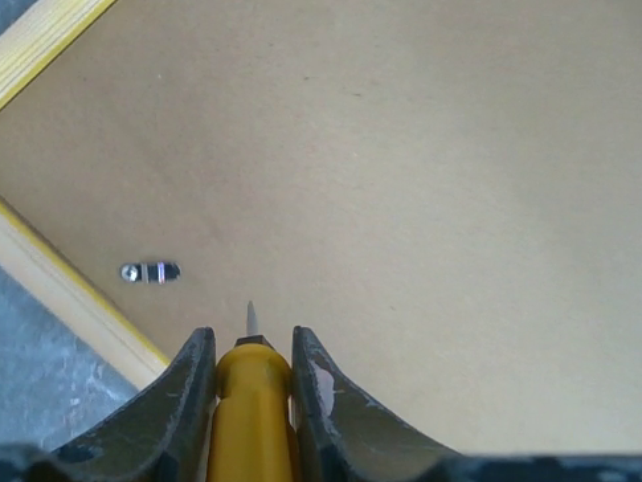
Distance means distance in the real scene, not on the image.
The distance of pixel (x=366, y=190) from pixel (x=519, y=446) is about 15.3 centimetres.
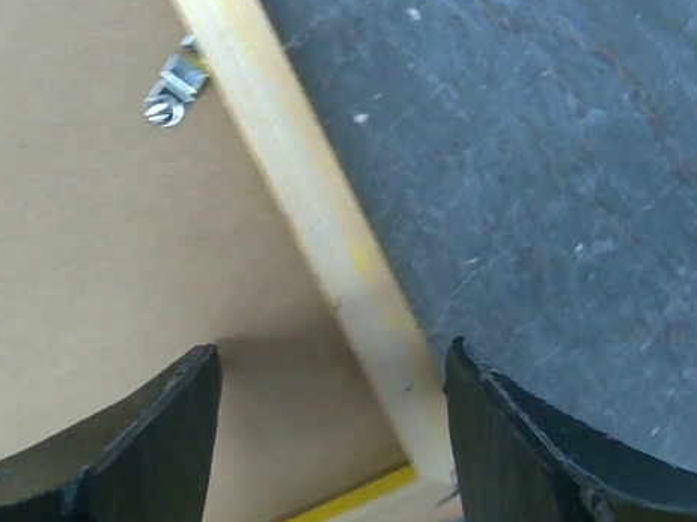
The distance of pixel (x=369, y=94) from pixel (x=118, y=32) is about 5.7 centimetres.
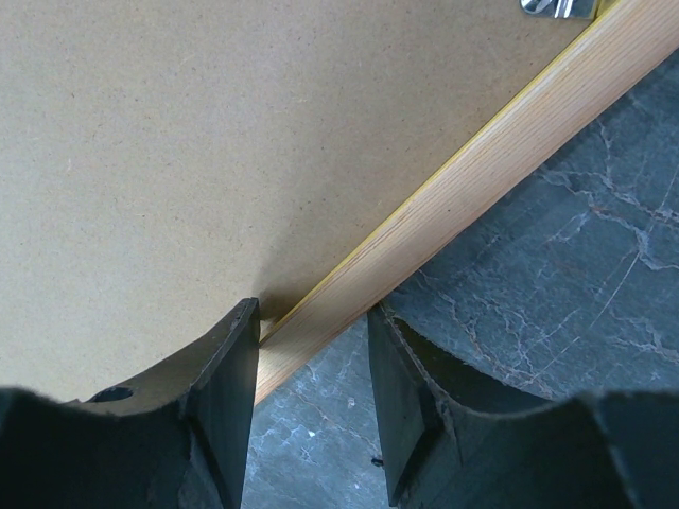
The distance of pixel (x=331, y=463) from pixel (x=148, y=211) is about 12.0 centimetres.
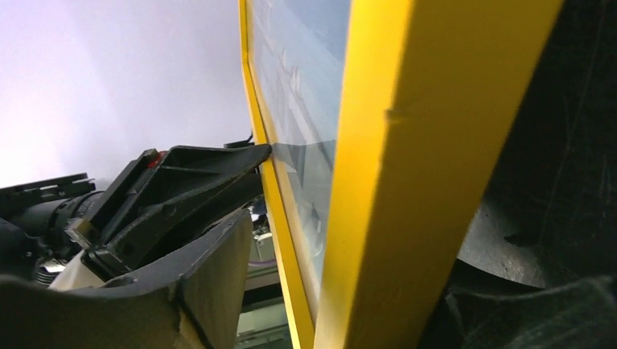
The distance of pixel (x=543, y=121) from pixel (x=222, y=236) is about 9.3 centimetres.
